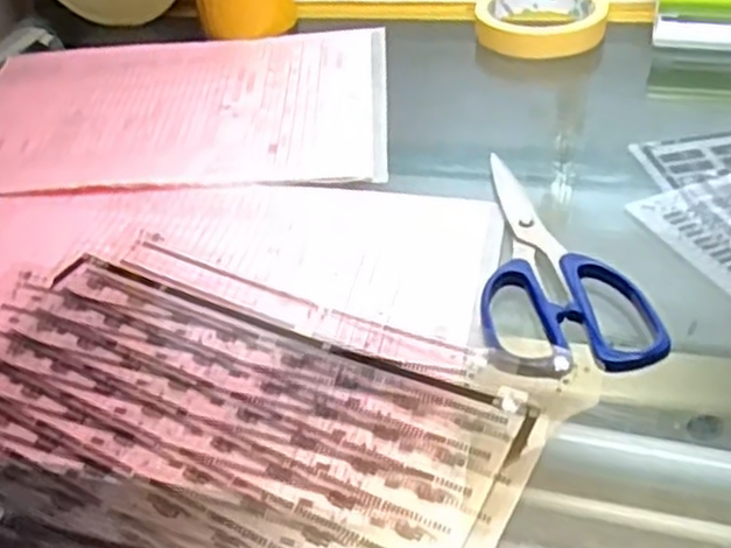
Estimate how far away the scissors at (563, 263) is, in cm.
42.8
